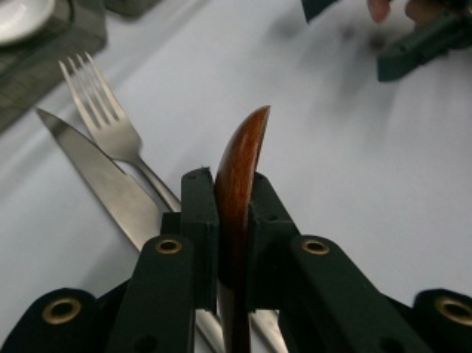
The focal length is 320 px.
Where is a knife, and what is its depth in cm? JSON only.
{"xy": [132, 208], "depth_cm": 15.9}
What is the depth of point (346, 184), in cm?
18.7
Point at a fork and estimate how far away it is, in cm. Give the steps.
Pixel: (106, 120)
Endpoints: (100, 148), (133, 127)
Size in the image = sqrt((133 - 100)^2 + (148 - 127)^2) = 39 px
True size: about 2.3 cm
Depth = focal length * true size / size in the image = 320 * 2.3 / 39 = 18.9 cm
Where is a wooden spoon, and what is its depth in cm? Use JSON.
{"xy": [239, 159], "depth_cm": 8.8}
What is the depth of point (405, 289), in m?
0.16
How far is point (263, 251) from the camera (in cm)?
7.7
